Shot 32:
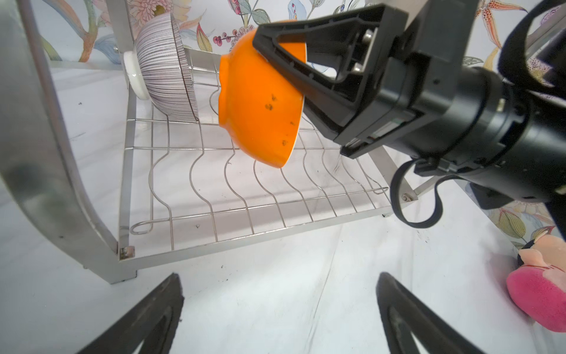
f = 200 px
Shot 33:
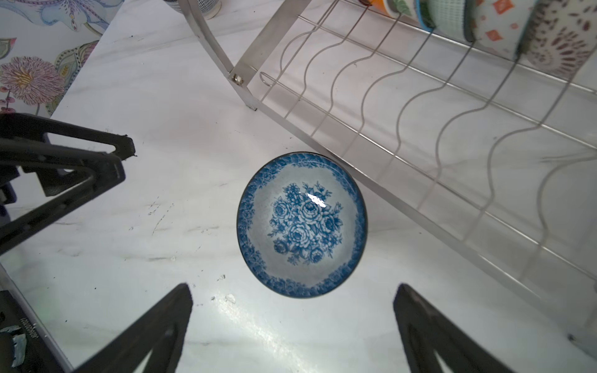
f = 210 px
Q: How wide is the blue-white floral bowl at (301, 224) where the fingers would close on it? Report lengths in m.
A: 0.118 m.
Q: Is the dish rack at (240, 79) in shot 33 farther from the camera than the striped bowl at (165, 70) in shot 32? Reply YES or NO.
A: YES.
